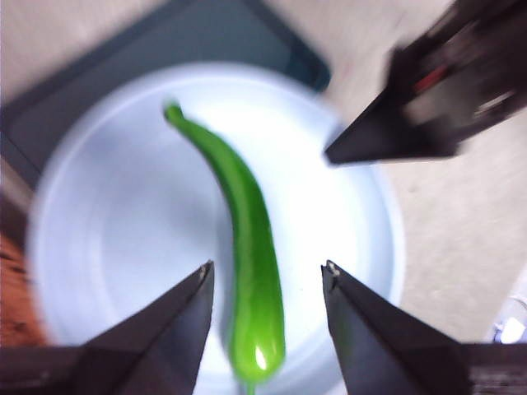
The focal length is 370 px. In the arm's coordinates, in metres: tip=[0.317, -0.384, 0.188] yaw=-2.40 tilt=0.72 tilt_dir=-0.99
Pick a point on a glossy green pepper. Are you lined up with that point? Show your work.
Glossy green pepper: pixel (257, 345)
Going straight down, the gripper lands at: (247, 299)
Error right in the image: about 0.006 m
Error up in the image: about -0.026 m
Image right, in the arm's axes = (cos(yaw), sin(yaw)) = (cos(-2.40), sin(-2.40)) = (-0.737, -0.675)
Image up, in the arm's axes = (-sin(yaw), cos(yaw)) = (0.675, -0.737)
Move = error right * image right + error up * image up = 0.006 * (-0.737, -0.675) + (-0.026) * (0.675, -0.737) = (-0.022, 0.015) m
Goal = tip + move = (0.317, -0.384) + (-0.022, 0.015) = (0.295, -0.369) m
Distance to move = sqrt((-0.022)^2 + 0.015^2) = 0.027 m
Lined up (within 0.02 m)? 0.027 >= 0.02, so no
